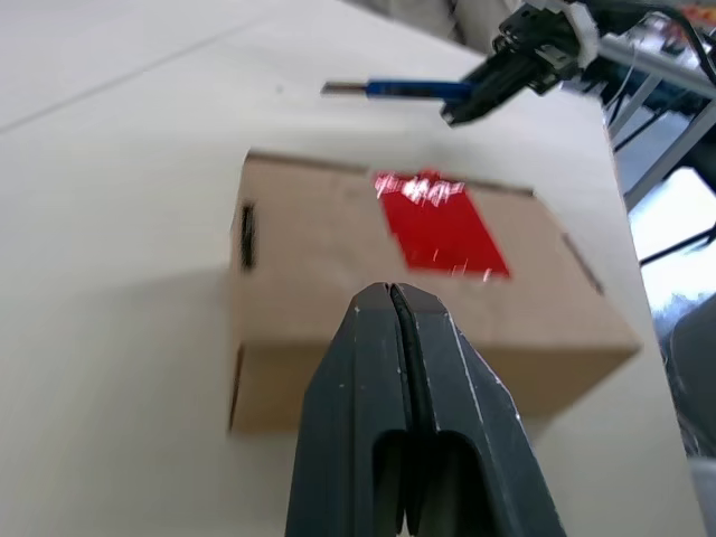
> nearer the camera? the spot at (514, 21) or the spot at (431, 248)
That would be the spot at (431, 248).
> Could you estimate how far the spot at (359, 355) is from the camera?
Somewhere near 6.5 cm.
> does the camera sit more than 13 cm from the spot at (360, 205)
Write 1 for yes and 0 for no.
1
